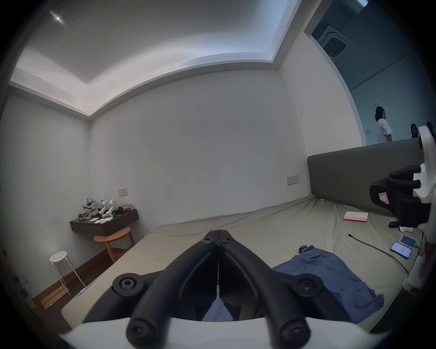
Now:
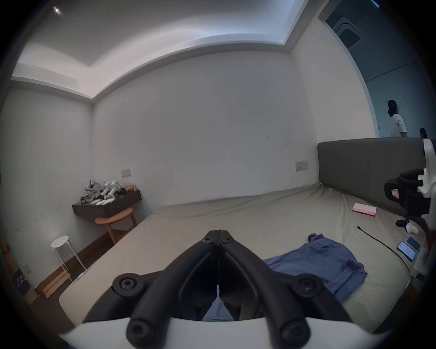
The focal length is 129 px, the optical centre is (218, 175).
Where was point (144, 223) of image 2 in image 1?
[142, 241]
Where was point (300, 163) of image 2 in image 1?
[291, 177]
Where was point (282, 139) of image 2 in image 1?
[272, 156]
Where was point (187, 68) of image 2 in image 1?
[180, 90]
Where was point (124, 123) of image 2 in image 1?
[120, 143]
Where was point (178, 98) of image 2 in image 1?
[172, 120]
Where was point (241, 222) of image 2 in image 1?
[236, 238]
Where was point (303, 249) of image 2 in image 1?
[293, 260]
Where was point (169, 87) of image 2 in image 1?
[164, 109]
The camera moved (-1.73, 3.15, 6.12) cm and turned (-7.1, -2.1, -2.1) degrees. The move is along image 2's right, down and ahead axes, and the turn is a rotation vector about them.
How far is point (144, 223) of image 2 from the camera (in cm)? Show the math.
Same point in image 1: (142, 241)
Lens distortion: too large to triangulate
Estimated depth ≈ 102.3 cm
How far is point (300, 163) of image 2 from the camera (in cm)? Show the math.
Same point in image 1: (291, 177)
Lens distortion: too large to triangulate
Estimated depth ≈ 130.1 cm
